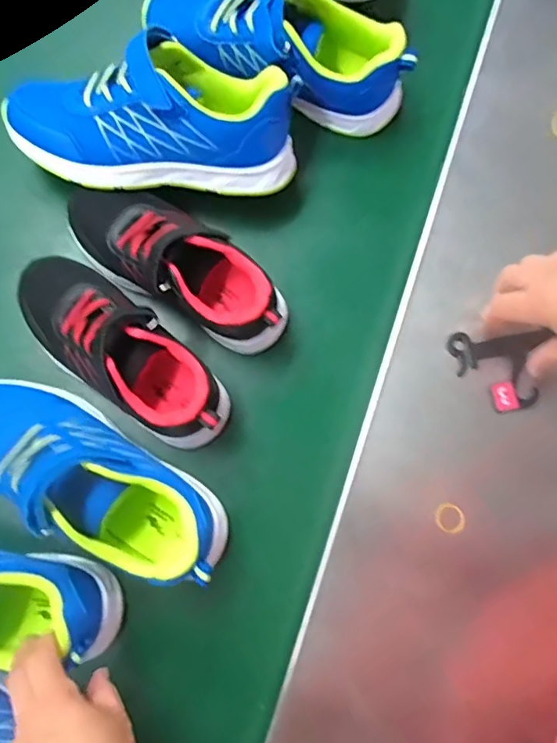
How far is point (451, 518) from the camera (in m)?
0.445
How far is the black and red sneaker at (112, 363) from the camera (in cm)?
45.0
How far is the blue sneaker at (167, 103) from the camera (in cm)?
45.4
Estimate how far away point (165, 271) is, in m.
0.423
